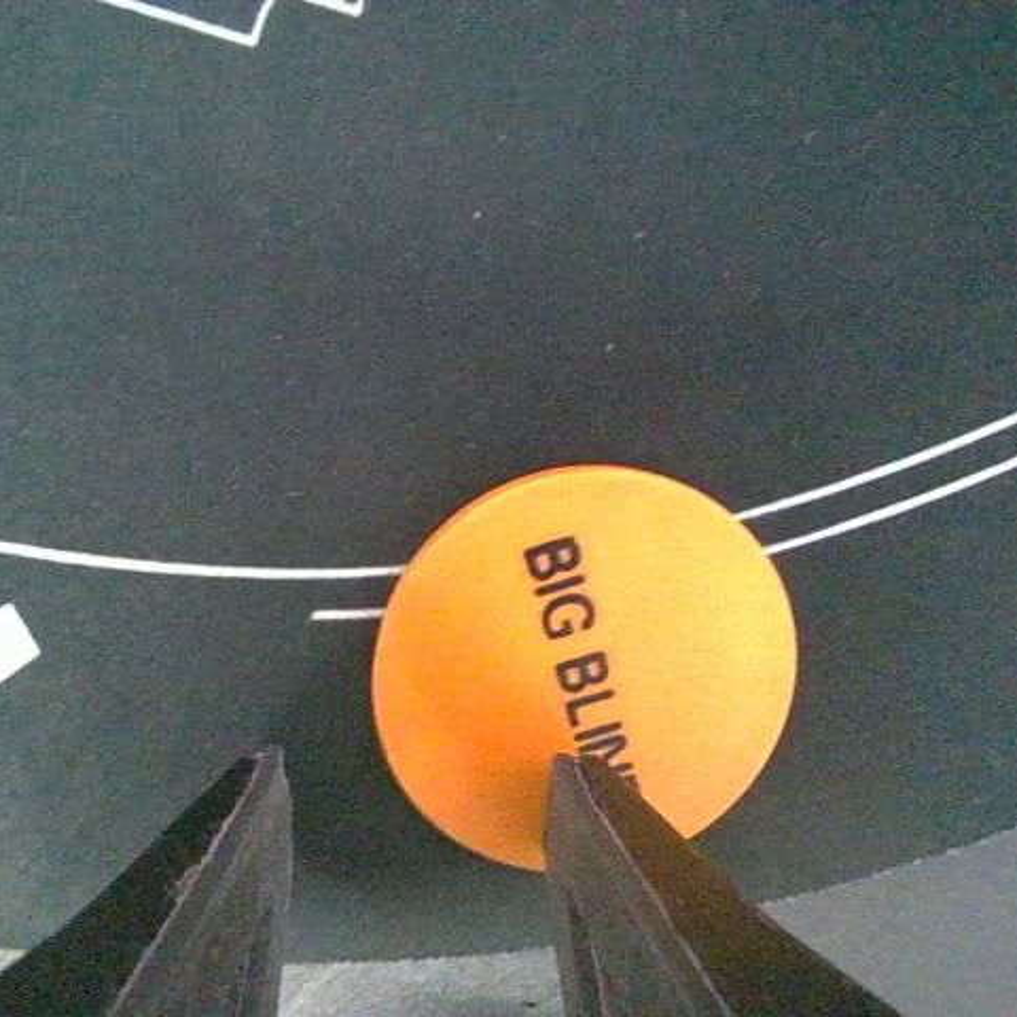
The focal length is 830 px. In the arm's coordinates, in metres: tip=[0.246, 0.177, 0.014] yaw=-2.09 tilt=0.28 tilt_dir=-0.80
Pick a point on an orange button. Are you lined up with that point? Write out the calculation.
Orange button: pixel (585, 662)
Going straight down, the gripper lands at: (419, 794)
Error right in the image ≈ 0.020 m
Error up in the image ≈ 0.016 m
Image right, in the arm's axes = (cos(yaw), sin(yaw)) = (cos(-2.09), sin(-2.09)) = (-0.496, -0.868)
Image up, in the arm's axes = (-sin(yaw), cos(yaw)) = (0.868, -0.496)
Move = error right · image right + error up · image up = 0.020 · (-0.496, -0.868) + 0.016 · (0.868, -0.496) = (0.004, -0.025) m
Goal = tip + move = (0.246, 0.177) + (0.004, -0.025) = (0.250, 0.152) m
Distance to move = √(0.004² + (-0.025)²) = 0.025 m
Lined up (within 0.02 m)? 0.025 ≥ 0.02, so no
